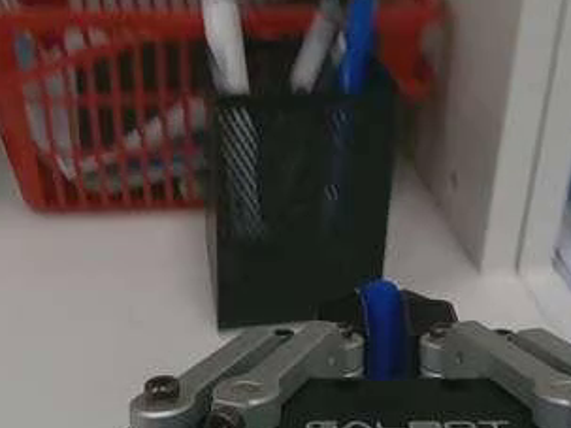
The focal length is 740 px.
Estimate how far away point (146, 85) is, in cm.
35.4
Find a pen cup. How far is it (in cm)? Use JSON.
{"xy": [302, 159], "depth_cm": 28.3}
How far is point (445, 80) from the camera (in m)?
0.401
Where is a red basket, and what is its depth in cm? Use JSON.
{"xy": [83, 34], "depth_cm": 33.3}
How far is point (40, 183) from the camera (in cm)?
37.2
